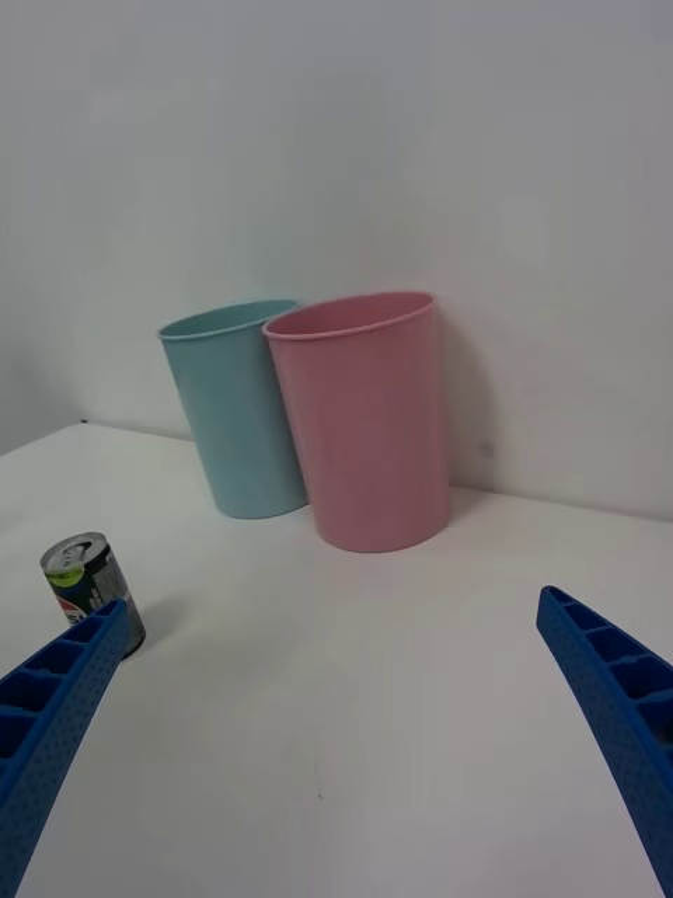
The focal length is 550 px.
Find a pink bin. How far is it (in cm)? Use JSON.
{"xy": [368, 418], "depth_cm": 48.1}
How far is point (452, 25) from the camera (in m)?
0.440
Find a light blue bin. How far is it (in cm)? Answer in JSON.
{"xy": [243, 409], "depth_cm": 58.3}
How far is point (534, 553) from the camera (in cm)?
49.5
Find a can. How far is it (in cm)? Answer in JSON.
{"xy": [94, 592], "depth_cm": 43.3}
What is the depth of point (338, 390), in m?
0.471
